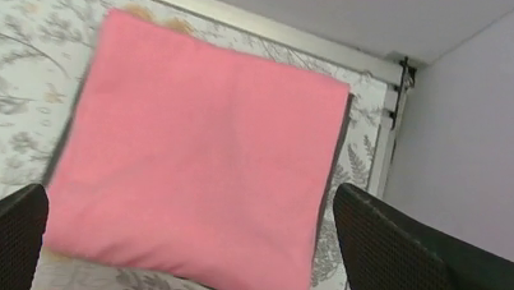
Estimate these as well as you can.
### What distance is the fabric near <195, 165> from the robot's fingertips (cm)? A rough figure will do.
26 centimetres

